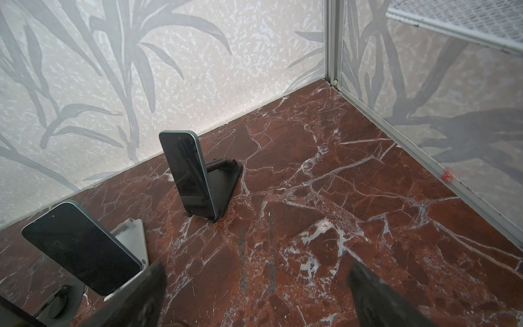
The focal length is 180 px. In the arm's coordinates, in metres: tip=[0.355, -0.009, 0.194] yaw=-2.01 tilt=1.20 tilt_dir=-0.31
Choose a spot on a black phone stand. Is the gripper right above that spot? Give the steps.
Black phone stand: at (224, 169)
Spot straight below the gripper: (300, 307)
Offset right in the picture ~ -0.120 m
Offset up in the picture ~ 0.224 m
Picture right, in the arm's axes = (cos(yaw), sin(yaw)) = (cos(-2.01), sin(-2.01)) = (-0.425, -0.905)
Picture up, in the arm's axes = (-sin(yaw), cos(yaw)) = (0.905, -0.425)
Move = offset right * picture right + offset up * picture up = -0.120 * (-0.425, -0.905) + 0.224 * (0.905, -0.425) = (0.254, 0.013) m
Target = tip + move = (0.355, -0.009) + (0.254, 0.013) = (0.609, 0.004) m
Distance to move = sqrt(0.254**2 + 0.013**2) = 0.254 m
Lined up (within 0.02 m)? 0.254 >= 0.02, so no
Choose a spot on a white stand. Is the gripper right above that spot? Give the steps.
White stand: at (129, 233)
Spot straight below the gripper: (300, 307)
Offset right in the picture ~ -0.312 m
Offset up in the picture ~ 0.122 m
Picture right, in the arm's axes = (cos(yaw), sin(yaw)) = (cos(-2.01), sin(-2.01)) = (-0.425, -0.905)
Picture up, in the arm's axes = (-sin(yaw), cos(yaw)) = (0.905, -0.425)
Move = offset right * picture right + offset up * picture up = -0.312 * (-0.425, -0.905) + 0.122 * (0.905, -0.425) = (0.243, 0.231) m
Target = tip + move = (0.355, -0.009) + (0.243, 0.231) = (0.598, 0.222) m
Distance to move = sqrt(0.243**2 + 0.231**2) = 0.335 m
Lined up (within 0.02 m)? 0.335 >= 0.02, so no
